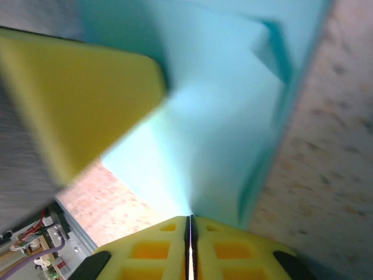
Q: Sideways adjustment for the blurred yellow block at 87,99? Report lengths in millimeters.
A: Left: 24 mm.
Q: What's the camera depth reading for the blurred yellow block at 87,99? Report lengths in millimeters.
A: Roughly 53 mm.
